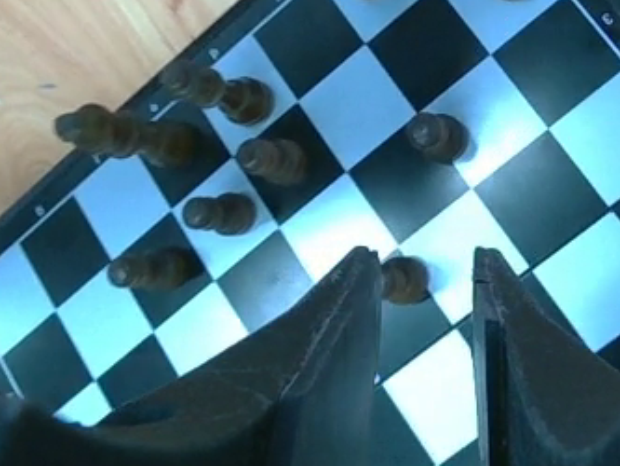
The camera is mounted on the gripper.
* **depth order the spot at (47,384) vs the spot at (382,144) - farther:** The spot at (47,384)
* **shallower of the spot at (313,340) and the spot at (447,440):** The spot at (313,340)
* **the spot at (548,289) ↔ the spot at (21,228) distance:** 21 cm
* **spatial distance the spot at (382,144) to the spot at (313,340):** 18 cm
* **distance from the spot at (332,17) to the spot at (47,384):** 18 cm
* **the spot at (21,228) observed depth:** 34 cm
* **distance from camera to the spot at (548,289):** 25 cm
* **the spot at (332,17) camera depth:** 28 cm
